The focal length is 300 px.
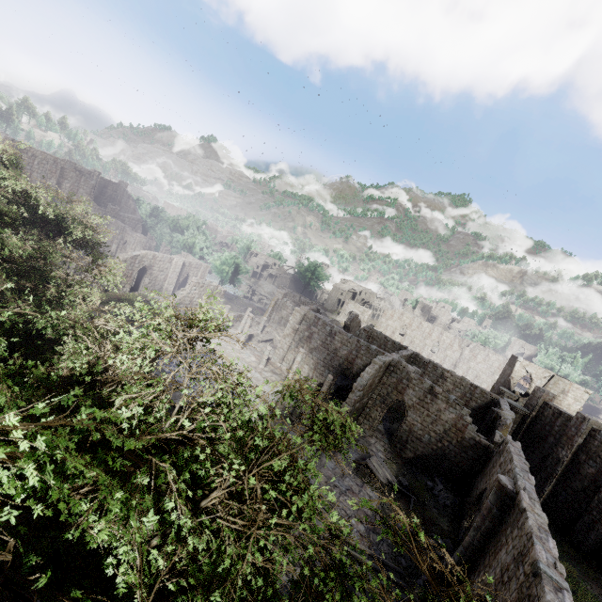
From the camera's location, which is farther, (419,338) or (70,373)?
(419,338)

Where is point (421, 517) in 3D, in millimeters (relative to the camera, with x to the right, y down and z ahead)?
(7548, 13540, 18797)

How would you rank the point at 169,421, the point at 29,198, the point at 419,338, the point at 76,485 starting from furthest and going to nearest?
the point at 419,338 > the point at 29,198 > the point at 169,421 > the point at 76,485

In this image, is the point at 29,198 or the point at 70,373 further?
the point at 29,198

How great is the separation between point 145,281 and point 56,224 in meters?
24.4

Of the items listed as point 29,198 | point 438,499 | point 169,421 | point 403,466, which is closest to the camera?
point 169,421

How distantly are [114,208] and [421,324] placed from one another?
67160mm

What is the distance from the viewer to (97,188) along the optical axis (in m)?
56.6

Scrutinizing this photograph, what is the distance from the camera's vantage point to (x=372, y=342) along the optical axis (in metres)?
37.0

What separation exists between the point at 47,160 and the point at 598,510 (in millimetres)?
69471

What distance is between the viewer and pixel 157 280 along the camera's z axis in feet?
136

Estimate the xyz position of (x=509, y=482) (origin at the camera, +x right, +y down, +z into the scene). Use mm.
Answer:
(9366, 8140, 13531)

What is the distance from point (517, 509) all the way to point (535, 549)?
3332 mm

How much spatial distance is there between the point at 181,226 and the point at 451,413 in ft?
198

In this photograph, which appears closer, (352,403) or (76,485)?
(76,485)

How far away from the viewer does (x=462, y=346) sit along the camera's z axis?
244 ft

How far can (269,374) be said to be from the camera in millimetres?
29172

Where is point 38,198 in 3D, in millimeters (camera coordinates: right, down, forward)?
(-11402, -4467, 13055)

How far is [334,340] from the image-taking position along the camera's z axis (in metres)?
29.2

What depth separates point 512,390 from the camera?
121 ft

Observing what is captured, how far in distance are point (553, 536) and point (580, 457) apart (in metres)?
6.44

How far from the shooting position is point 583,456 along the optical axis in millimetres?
23688

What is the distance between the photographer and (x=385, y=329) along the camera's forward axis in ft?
251
